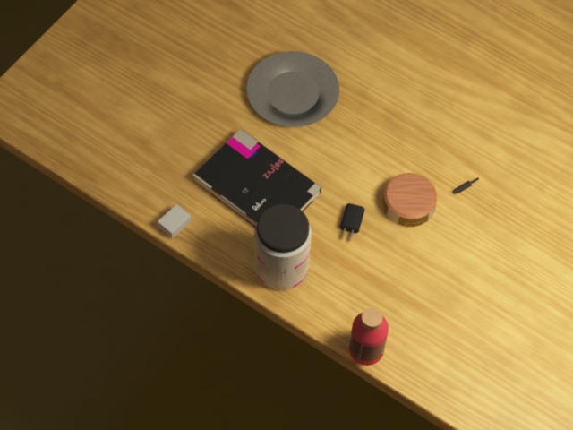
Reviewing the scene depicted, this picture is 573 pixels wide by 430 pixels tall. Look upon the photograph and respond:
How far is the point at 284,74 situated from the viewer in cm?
226.6

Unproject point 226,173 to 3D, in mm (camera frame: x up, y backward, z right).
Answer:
(67, -2147, -98)

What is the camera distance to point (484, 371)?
200.3 centimetres

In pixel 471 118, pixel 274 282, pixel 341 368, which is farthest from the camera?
pixel 341 368

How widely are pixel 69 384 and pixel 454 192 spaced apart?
3.519 feet

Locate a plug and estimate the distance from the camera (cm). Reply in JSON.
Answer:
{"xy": [352, 219], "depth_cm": 211.2}

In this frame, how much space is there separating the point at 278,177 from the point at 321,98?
181 millimetres

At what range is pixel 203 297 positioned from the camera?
2933mm

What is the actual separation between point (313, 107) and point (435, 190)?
10.29 inches

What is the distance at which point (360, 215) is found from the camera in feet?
6.942

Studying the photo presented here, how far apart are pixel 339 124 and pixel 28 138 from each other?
20.40 inches

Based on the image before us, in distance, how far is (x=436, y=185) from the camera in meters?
2.165

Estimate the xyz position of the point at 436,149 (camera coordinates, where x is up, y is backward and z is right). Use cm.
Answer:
(10.9, -220.1, 24.9)

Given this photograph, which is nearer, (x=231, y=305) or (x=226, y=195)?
(x=226, y=195)

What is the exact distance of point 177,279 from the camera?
295.4cm

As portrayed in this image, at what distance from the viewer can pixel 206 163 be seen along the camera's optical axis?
215.6cm

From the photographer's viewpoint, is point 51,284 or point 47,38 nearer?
point 47,38

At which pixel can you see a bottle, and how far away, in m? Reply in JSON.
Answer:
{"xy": [368, 337], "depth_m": 1.931}

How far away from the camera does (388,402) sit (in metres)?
2.818
